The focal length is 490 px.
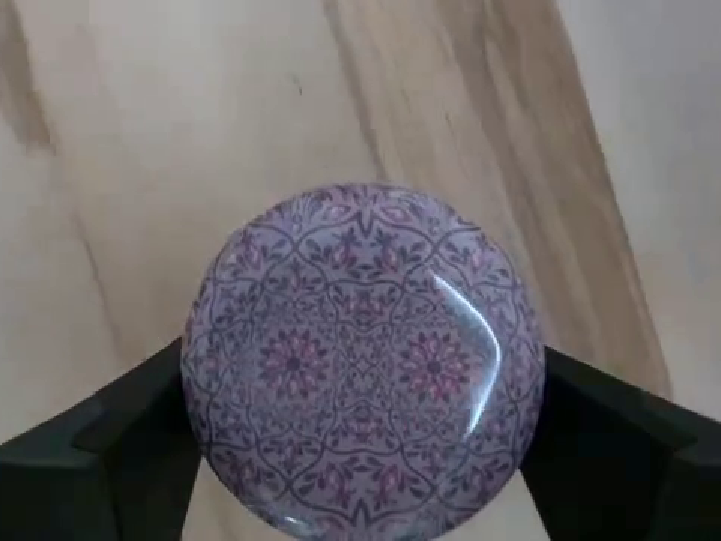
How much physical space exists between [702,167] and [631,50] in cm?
3.4

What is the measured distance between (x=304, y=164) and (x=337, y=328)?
5.3 cm

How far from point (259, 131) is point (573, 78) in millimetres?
79

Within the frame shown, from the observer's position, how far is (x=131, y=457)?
0.205 ft

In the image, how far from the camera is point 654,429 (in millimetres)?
67

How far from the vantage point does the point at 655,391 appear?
0.127 metres

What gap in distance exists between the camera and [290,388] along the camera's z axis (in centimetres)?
7.4

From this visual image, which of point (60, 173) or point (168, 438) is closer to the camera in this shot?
point (168, 438)

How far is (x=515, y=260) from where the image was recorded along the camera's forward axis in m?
0.123

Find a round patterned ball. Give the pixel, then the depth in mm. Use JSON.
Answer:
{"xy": [362, 358], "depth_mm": 75}

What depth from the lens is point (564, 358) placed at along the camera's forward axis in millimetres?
93

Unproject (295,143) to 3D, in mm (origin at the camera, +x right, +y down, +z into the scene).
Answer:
(-16, -30, 114)

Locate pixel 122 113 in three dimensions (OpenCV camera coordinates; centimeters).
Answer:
(-5.5, -3.6, 10.8)

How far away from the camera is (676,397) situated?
0.127 metres

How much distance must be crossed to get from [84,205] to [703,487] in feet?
0.389

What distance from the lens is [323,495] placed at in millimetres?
74

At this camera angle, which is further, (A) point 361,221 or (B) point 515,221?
(B) point 515,221
